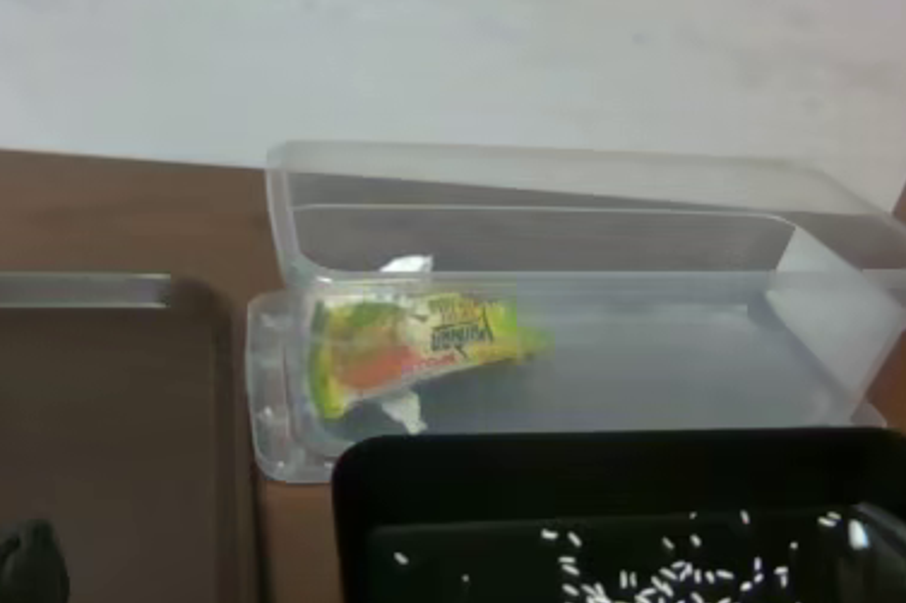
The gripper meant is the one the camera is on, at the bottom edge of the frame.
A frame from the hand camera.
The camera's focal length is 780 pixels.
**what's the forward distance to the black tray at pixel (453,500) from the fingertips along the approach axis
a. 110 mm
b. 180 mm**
b. 180 mm

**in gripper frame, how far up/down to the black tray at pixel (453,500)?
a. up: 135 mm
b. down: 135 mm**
b. down: 135 mm

